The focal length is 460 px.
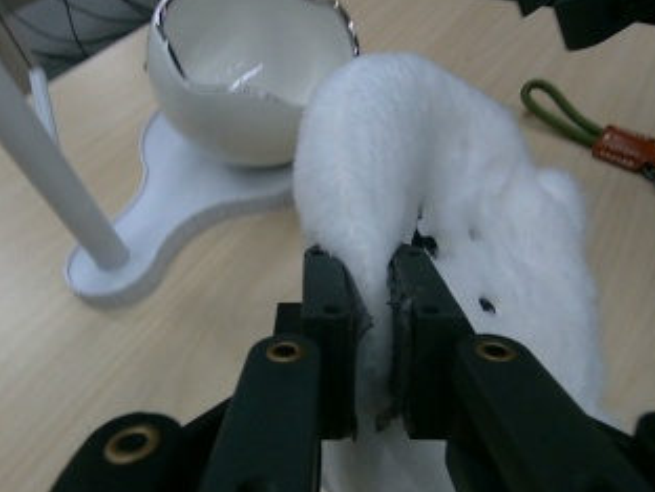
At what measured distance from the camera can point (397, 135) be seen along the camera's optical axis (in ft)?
0.421

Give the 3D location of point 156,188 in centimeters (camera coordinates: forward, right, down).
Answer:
(31.3, -11.8, -4.0)

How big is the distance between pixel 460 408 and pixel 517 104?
1.141ft

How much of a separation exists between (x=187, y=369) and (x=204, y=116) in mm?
139

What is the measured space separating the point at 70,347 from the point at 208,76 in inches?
7.17

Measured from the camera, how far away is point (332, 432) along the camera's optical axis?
8.0 centimetres

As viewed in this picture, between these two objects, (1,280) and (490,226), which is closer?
(490,226)

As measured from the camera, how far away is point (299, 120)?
26.0 cm

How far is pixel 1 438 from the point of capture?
0.225 metres

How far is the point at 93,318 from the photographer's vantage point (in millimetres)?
267

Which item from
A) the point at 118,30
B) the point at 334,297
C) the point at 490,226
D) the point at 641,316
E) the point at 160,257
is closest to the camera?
the point at 334,297

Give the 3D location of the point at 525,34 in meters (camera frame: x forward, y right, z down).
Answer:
(0.427, 0.187, -0.199)

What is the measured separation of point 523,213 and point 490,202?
1.6 centimetres

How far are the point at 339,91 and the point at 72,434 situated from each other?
212mm

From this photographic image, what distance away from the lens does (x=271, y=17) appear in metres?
0.305

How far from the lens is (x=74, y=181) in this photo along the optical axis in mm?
229

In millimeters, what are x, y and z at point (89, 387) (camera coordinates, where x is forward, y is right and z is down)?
(239, -126, 75)

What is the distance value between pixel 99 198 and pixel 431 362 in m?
0.320

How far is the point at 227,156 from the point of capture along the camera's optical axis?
0.931 ft

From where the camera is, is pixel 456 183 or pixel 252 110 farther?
pixel 252 110

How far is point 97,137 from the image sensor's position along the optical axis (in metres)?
0.382

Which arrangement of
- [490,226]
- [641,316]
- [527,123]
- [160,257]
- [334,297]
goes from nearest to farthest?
[334,297]
[490,226]
[641,316]
[160,257]
[527,123]

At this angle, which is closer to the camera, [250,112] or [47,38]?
[250,112]
